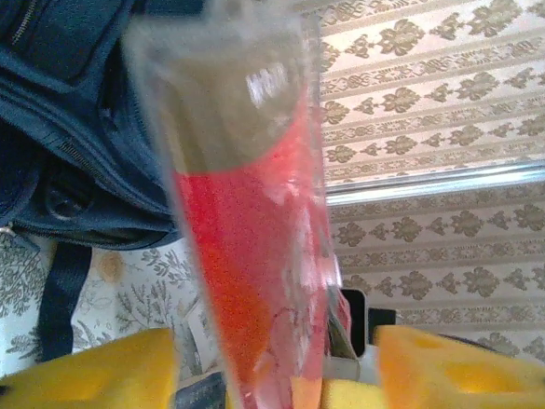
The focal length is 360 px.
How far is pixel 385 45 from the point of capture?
0.606 metres

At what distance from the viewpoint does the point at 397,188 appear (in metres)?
0.930

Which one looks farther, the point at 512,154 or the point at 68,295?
the point at 512,154

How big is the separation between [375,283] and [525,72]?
512 millimetres

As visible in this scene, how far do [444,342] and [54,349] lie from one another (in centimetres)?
25.2

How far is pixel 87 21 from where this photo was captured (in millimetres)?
199

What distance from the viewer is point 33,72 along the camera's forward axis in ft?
0.561

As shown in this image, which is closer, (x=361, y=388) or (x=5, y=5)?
(x=361, y=388)

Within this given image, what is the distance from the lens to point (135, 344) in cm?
7.9

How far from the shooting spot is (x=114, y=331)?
29.9 centimetres

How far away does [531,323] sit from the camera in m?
0.726

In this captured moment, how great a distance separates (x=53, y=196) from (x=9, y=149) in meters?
0.035

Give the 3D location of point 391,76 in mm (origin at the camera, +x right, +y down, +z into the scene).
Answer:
(216, -231, 661)

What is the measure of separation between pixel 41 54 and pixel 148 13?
0.298 ft

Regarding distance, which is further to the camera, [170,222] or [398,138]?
[398,138]

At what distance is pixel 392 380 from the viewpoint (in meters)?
0.085

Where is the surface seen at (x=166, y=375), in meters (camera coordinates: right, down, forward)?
(-0.027, 0.043, 0.089)

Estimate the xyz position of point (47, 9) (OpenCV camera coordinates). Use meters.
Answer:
(-0.111, -0.097, 0.178)

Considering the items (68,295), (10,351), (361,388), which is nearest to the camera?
(361,388)

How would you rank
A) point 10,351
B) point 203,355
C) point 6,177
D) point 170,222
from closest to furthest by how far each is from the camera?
point 6,177
point 10,351
point 170,222
point 203,355

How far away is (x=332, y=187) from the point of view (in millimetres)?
974

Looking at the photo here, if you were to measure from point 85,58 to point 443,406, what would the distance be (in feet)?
0.733

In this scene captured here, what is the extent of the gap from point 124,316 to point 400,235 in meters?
0.727
